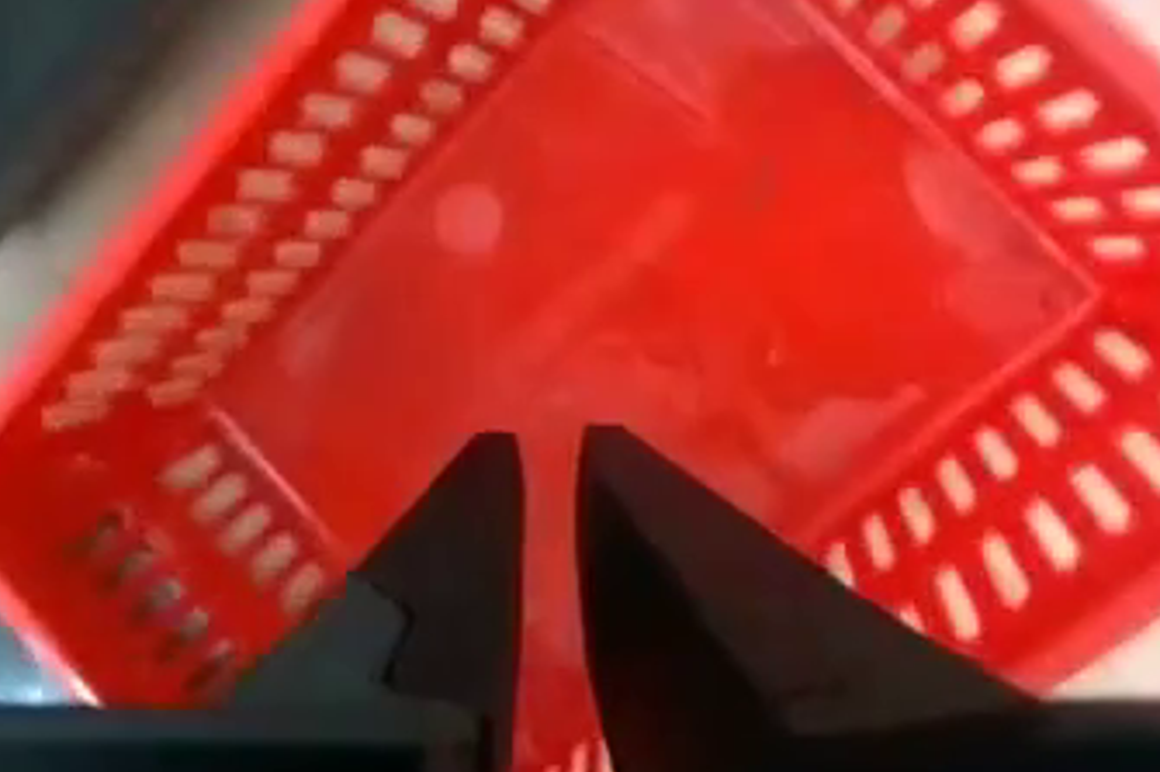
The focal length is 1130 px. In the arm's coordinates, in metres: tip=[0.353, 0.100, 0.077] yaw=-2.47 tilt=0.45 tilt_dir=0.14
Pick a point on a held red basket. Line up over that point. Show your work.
Held red basket: at (711, 316)
Where the gripper would land: (690, 334)
Gap right in the picture ≈ 0.003 m
Gap up in the picture ≈ 0.003 m
Picture right, in the arm's axes = (cos(yaw), sin(yaw)) = (cos(-2.47), sin(-2.47)) = (-0.783, -0.622)
Picture up, in the arm's axes = (-sin(yaw), cos(yaw)) = (0.622, -0.783)
Move = gap right * picture right + gap up * picture up = 0.003 * (-0.783, -0.622) + 0.003 * (0.622, -0.783) = (0.000, -0.004) m
Target = tip + move = (0.353, 0.100) + (0.000, -0.004) = (0.353, 0.096) m
Distance to move = sqrt(0.000^2 + (-0.004)^2) = 0.004 m
Lined up already (within 0.02 m)? 0.004 < 0.02, so yes
